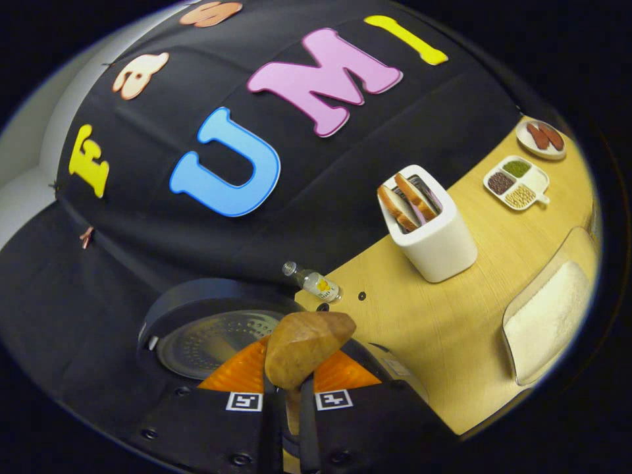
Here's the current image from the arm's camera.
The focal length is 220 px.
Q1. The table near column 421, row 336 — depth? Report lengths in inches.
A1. About 12.9 in.

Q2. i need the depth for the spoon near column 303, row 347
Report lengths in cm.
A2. Close to 7.3 cm.

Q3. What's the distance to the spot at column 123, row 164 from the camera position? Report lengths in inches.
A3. I'd estimate 17.6 in.

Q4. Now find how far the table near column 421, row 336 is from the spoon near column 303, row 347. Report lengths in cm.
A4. Estimated: 37.0 cm.

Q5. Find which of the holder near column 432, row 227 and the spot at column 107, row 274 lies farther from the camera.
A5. That would be the spot at column 107, row 274.

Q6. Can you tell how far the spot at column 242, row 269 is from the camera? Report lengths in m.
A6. 0.713 m.

